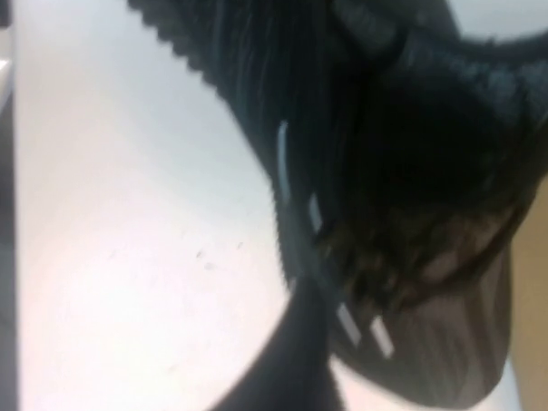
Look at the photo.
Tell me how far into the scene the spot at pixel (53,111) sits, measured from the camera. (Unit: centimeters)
Roughly 41.1 cm.
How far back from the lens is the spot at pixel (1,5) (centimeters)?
About 42.1 cm from the camera.
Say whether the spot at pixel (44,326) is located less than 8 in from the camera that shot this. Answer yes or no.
No
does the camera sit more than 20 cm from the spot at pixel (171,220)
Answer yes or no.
Yes
